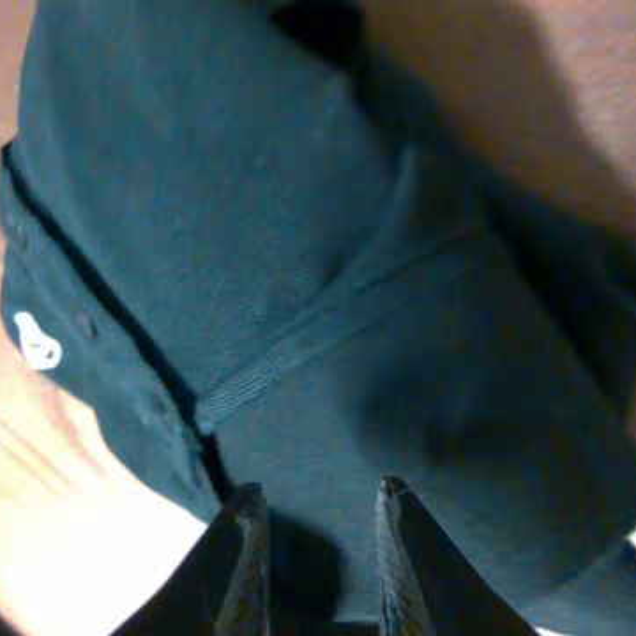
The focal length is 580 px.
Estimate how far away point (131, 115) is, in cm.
13.6
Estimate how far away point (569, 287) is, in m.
0.140
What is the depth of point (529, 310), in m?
0.119
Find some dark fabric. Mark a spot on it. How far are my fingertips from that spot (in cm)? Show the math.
Where the fingertips would meet: pixel (316, 526), depth ≈ 9.5 cm
Dark fabric: pixel (336, 318), depth ≈ 11.7 cm
Ahead = object depth - fingertip depth = 11.7 - 9.5 = 2.2 cm
Right of the fingertips ≈ 0.4 cm
Down from the fingertips ≈ -3.4 cm
Total distance = √(ahead² + right² + down²) = √(2.2² + 0.4² + (-3.4)²) = 4.1 cm
